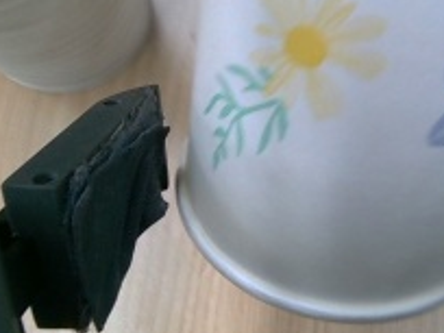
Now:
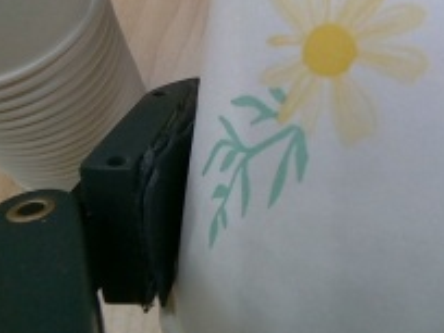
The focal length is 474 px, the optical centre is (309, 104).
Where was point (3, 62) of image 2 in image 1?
out of view
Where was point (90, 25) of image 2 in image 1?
out of view
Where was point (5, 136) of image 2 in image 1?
out of view
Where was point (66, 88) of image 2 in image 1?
out of view
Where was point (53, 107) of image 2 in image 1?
out of view
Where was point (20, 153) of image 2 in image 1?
out of view
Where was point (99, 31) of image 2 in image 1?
out of view
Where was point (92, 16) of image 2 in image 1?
out of view
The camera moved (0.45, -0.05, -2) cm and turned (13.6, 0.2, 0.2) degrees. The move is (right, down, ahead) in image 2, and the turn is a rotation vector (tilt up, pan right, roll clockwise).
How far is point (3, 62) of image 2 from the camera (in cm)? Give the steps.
Same point in image 1: out of view, so can't triangulate
Depth by eye ≈ 13.4 cm
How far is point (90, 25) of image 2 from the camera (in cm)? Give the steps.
Same point in image 1: out of view, so can't triangulate
Depth by eye ≈ 15.3 cm
